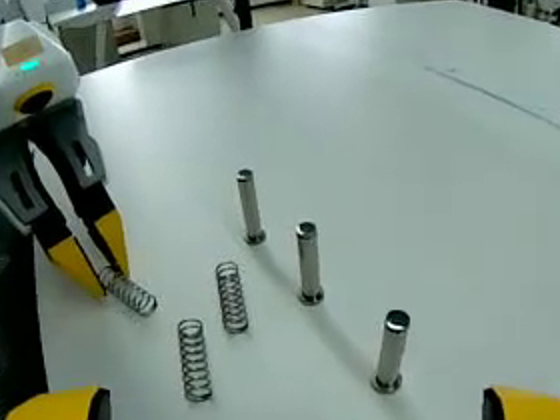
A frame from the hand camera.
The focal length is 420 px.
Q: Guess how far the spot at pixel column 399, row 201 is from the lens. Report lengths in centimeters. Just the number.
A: 34.5
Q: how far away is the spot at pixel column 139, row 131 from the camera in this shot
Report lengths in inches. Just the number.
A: 20.1
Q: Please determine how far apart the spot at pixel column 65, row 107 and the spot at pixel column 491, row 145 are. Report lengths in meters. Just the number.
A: 0.398
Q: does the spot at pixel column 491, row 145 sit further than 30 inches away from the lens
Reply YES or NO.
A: NO
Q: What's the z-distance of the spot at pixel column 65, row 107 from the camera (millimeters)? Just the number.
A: 260
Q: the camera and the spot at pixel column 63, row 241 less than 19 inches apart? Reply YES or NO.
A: YES
